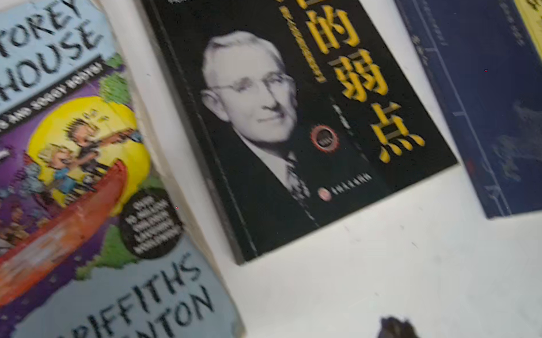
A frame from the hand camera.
Prompt: The spot at pixel (235, 16) further away than the spot at pixel (476, 96)?
a: No
b: Yes
Response: a

Prompt: Estimate how far from the lens the spot at pixel (417, 31) is.
a: 494 mm
b: 315 mm
Response: b

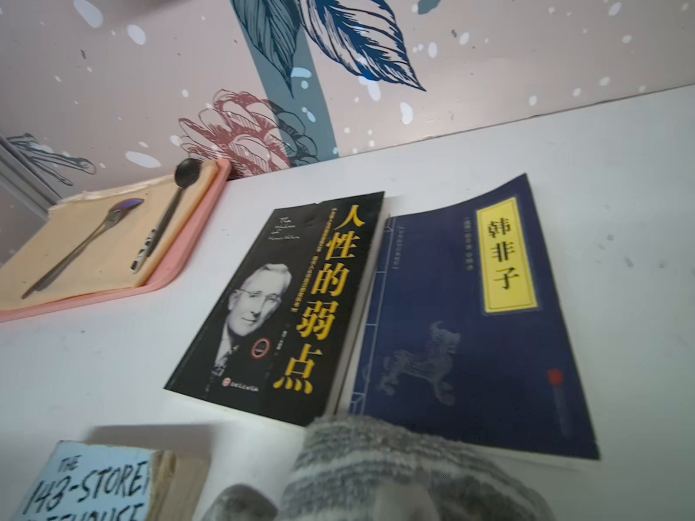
Prompt: The spot at pixel (325, 146) further away than the spot at pixel (437, 402)?
a: No
b: Yes
Response: b

Prompt: Estimate how far from the lens the spot at pixel (542, 418) is.
a: 162 mm
b: 736 mm
c: 345 mm
Response: a

